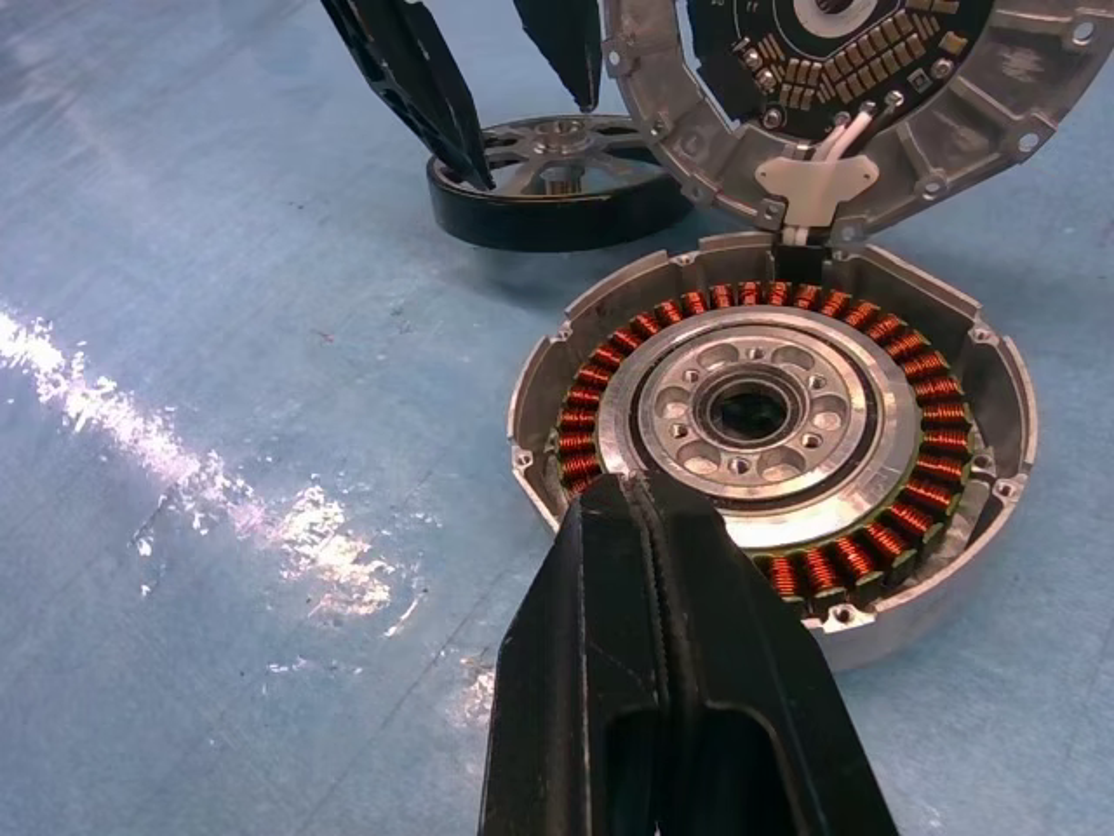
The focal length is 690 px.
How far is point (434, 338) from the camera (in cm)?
22.0
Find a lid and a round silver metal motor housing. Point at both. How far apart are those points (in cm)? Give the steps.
Lid: at (832, 117), depth ≈ 14.4 cm
Round silver metal motor housing: at (803, 471), depth ≈ 12.6 cm
Offset across the image ≈ 7.4 cm
Depth offset = 14.4 − 12.6 = 1.8 cm
Distance = √(offset across the image² + depth offset²) = √(7.4² + 1.8²) = 7.6 cm
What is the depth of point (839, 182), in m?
0.145
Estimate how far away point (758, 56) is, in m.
0.144
